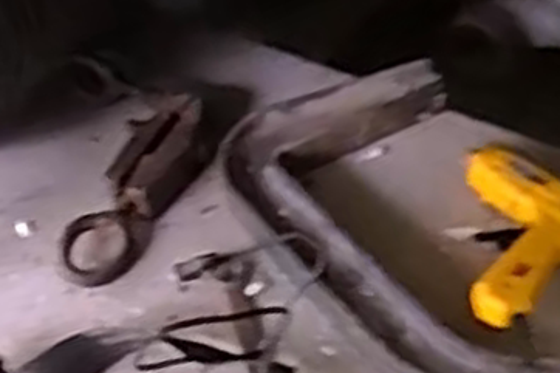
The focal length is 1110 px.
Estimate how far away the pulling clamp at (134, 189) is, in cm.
102.0
